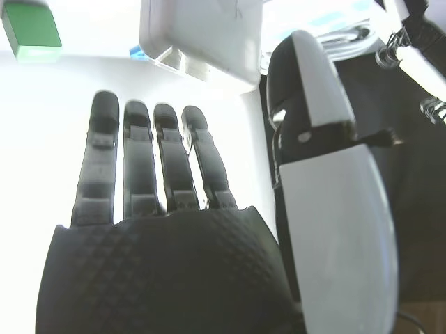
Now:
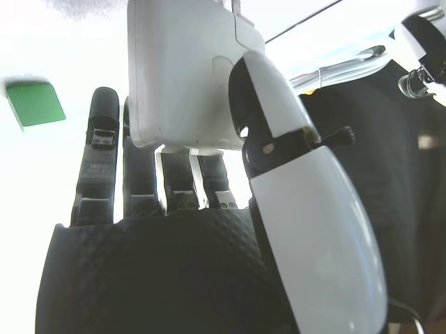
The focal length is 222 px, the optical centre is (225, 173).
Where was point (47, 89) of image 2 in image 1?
[45, 13]
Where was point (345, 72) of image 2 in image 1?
[332, 51]
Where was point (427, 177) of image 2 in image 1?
[395, 170]
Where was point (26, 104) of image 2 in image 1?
[23, 24]
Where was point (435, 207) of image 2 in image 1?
[399, 198]
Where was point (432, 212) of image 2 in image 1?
[395, 203]
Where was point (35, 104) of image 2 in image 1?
[32, 25]
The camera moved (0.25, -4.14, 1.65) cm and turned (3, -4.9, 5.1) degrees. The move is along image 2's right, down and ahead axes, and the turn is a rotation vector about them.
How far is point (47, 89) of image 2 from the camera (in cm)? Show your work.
Match in image 1: (45, 13)
Lens distortion: too large to triangulate
Estimated depth ≈ 17.9 cm
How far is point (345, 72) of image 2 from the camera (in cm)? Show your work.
Match in image 1: (332, 51)
Lens distortion: too large to triangulate
Estimated depth ≈ 30.7 cm
